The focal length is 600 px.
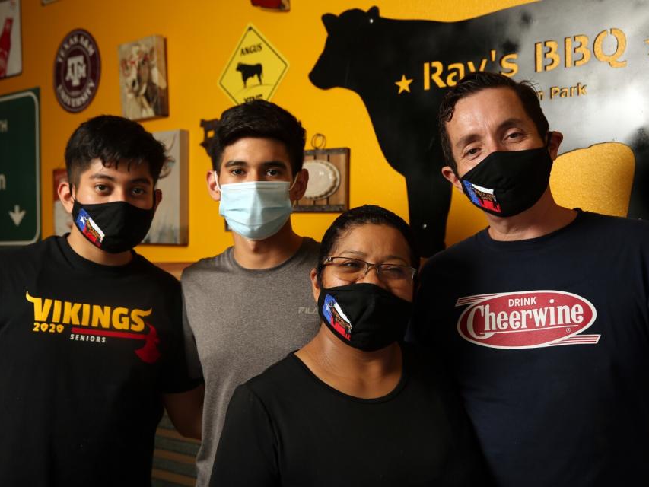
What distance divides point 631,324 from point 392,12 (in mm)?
1270

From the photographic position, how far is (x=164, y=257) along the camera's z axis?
260 centimetres

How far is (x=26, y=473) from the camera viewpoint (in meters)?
1.57

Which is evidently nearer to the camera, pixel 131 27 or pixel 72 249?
pixel 72 249

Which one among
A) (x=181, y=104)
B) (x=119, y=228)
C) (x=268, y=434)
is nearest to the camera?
(x=268, y=434)

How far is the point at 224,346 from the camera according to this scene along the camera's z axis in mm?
1589

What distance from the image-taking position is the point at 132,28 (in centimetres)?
270

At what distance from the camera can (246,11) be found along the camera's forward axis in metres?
2.35

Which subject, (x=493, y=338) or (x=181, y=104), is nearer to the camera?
(x=493, y=338)

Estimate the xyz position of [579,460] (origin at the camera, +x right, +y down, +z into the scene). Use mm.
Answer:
(523, 446, 1237)

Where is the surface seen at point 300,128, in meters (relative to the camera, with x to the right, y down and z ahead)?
(-0.07, -0.34, 1.76)

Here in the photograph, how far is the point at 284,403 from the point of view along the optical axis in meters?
1.23

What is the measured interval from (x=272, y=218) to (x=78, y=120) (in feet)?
5.71

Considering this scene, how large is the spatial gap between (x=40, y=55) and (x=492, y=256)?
104 inches

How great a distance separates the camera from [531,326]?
1.31 m

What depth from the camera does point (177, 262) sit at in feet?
8.38

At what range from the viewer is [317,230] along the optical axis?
86.1 inches

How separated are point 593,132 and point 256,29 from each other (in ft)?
4.30

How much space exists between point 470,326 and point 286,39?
137 centimetres

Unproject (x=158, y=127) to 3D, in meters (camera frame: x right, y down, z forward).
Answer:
(-0.72, -0.50, 2.61)

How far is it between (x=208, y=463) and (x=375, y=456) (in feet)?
1.95

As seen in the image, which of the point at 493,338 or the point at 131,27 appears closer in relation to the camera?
the point at 493,338

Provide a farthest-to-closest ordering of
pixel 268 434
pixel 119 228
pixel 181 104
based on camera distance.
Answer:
pixel 181 104 > pixel 119 228 > pixel 268 434
